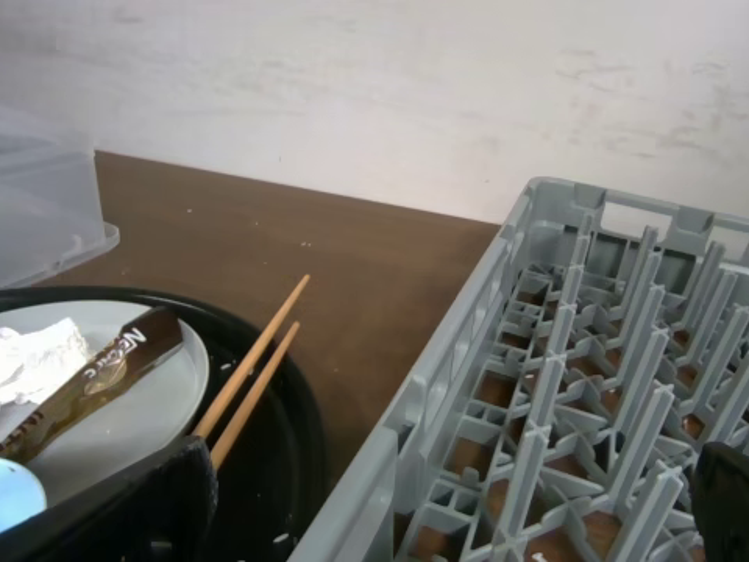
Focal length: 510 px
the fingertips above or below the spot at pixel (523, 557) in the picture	above
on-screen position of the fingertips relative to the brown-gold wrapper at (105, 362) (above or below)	below
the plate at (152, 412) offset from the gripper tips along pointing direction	169 mm
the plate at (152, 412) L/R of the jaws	left
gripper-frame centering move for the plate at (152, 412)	182 mm left, 128 mm down
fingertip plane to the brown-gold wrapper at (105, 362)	173 mm
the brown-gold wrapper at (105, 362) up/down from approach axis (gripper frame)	95 mm down
